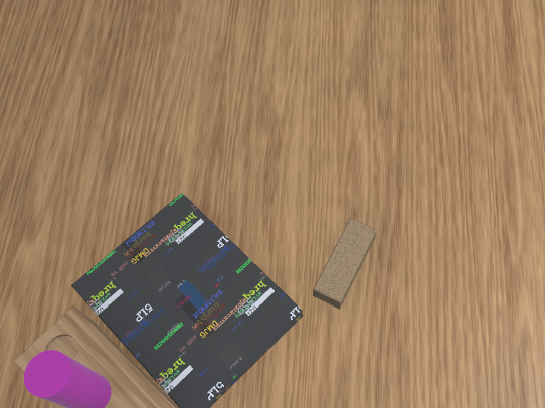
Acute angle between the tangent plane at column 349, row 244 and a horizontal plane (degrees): 0°
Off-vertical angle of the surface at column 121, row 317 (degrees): 90°
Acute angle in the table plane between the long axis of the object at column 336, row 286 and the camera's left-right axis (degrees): 62°
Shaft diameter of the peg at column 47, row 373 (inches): 0.9 inches
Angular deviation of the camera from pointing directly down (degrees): 24°
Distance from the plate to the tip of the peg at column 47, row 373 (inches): 2.6 inches
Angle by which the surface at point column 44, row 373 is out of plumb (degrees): 90°
